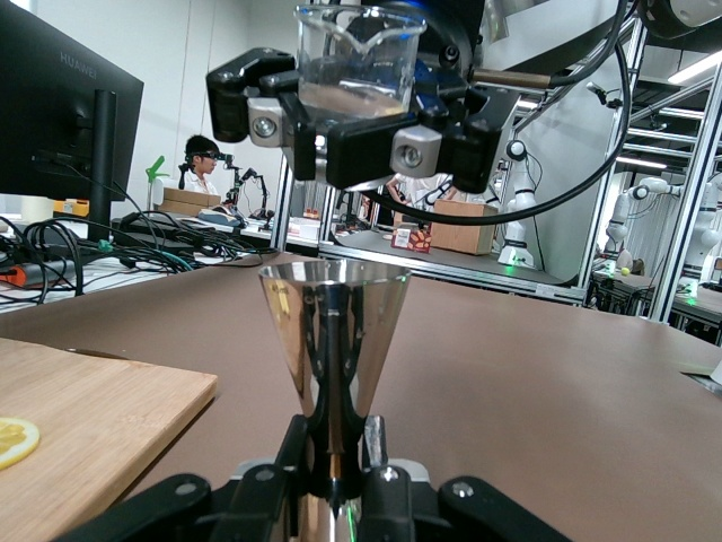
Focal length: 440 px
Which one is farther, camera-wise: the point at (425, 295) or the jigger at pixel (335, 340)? The point at (425, 295)
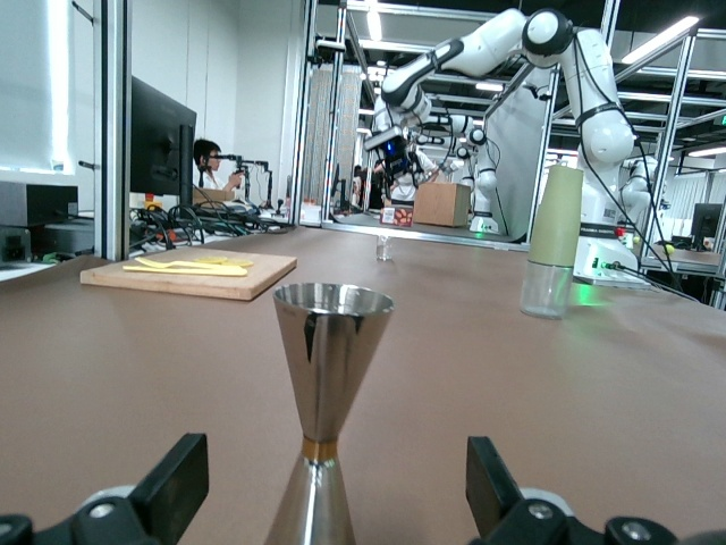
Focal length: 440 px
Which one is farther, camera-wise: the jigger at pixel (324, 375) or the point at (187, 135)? The point at (187, 135)
